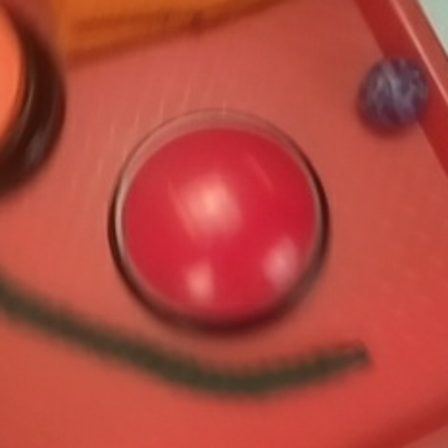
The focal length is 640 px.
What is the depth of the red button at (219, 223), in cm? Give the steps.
True span: about 8.1 cm
Edges: (114, 223), (325, 223)
Apparent span = 325 - 114 = 211 px
Depth = focal length * true span / apparent span = 640 * 8.1 / 211 = 24.6 cm
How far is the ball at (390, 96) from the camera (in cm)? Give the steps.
True span: about 2.6 cm
Edges: (358, 96), (427, 96)
Apparent span = 427 - 358 = 69 px
Depth = focal length * true span / apparent span = 640 * 2.6 / 69 = 24.1 cm
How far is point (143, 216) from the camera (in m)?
0.239
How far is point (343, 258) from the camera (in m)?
0.263
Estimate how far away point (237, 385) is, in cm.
26.2
